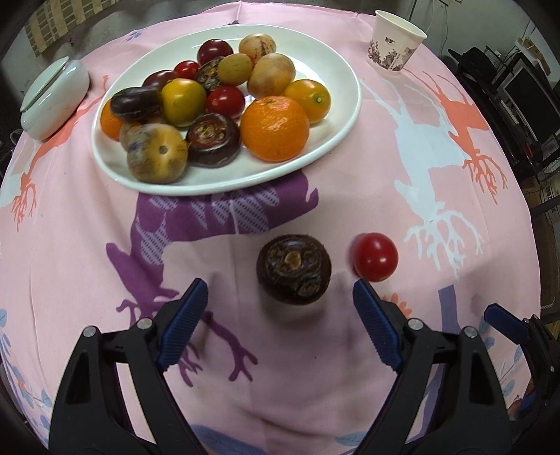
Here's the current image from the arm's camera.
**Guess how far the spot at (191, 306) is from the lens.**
It's roughly 4 in from the lens.

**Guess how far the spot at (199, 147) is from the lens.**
It's roughly 5 in from the lens.

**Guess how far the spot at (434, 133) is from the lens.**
It's roughly 7 in from the lens.

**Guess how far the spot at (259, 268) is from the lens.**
It's roughly 5 in from the lens.

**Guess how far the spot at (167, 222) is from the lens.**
It's roughly 5 in from the lens.

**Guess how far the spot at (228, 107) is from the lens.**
It's roughly 6 in from the lens.

